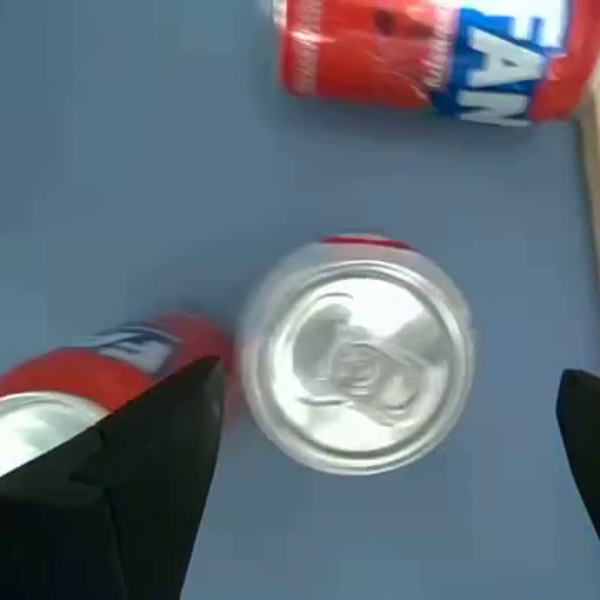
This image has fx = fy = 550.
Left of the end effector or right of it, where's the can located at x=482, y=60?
Should be right.
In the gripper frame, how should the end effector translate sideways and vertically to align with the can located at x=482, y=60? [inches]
The gripper should go 1.2 in right and 2.6 in up.
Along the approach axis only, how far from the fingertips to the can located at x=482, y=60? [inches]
It's 3.0 in.
